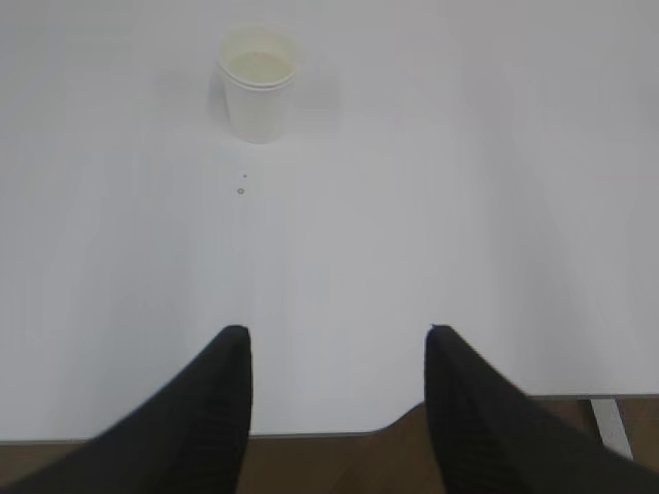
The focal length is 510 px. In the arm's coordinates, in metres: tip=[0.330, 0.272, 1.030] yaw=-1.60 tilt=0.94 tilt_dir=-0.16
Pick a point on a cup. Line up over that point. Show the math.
Cup: pixel (257, 83)
Going straight down, the gripper lands at: (261, 487)
Offset right in the picture: about -0.033 m
Offset up in the picture: about 0.293 m
Picture right, in the arm's axes = (cos(yaw), sin(yaw)) = (cos(-1.60), sin(-1.60)) = (-0.029, -1.000)
Picture up, in the arm's axes = (-sin(yaw), cos(yaw)) = (1.000, -0.029)
Move = offset right * picture right + offset up * picture up = -0.033 * (-0.029, -1.000) + 0.293 * (1.000, -0.029) = (0.294, 0.025) m
Goal = tip + move = (0.330, 0.272) + (0.294, 0.025) = (0.624, 0.297) m
Length of the move = sqrt(0.294^2 + 0.025^2) = 0.295 m
Already lined up (within 0.02 m)? 0.295 >= 0.02, so no
